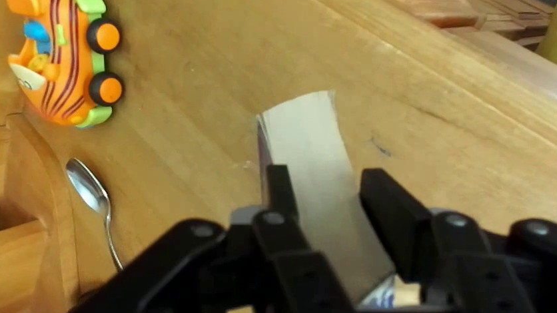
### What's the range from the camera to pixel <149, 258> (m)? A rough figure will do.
0.11

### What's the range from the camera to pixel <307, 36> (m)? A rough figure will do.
0.28

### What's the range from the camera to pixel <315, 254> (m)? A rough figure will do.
0.10

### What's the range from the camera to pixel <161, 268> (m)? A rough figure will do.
0.10

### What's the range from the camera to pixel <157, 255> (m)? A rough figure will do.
0.11

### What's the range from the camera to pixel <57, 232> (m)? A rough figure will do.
0.50

